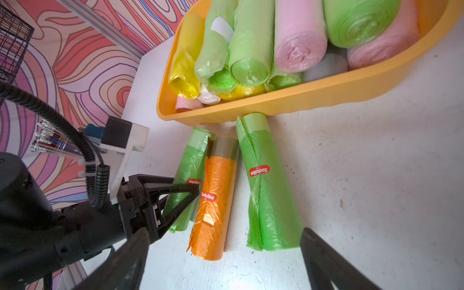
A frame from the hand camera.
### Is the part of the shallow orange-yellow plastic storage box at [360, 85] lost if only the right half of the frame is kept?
no

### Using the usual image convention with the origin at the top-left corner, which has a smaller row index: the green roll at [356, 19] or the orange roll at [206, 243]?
the green roll

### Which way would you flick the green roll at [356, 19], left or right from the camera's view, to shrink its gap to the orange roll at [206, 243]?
left

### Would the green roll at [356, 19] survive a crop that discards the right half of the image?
no

